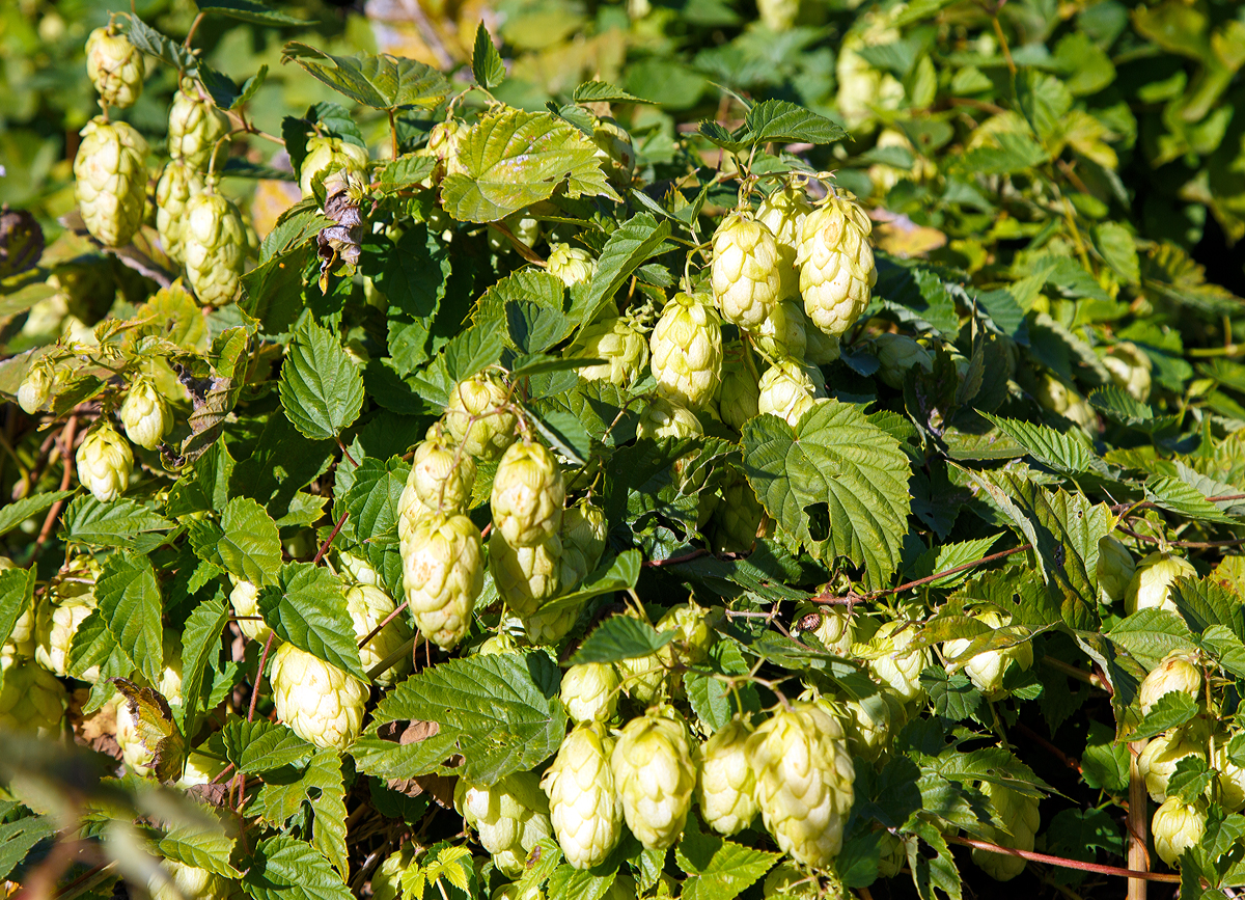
**Pixel 313,350 — depth?
(a) 82.1 cm (b) 37.9 cm**
(b) 37.9 cm

**The pale yellow hop cone at 803,782 — depth?
(a) 27.9 cm (b) 49.8 cm**
(a) 27.9 cm

**The serrated leaf at 833,484 — depth?
(a) 35.1 cm (b) 74.9 cm**
(a) 35.1 cm

**The green leaf at 483,713 — depth?
(a) 33.0 cm (b) 23.2 cm**
(a) 33.0 cm

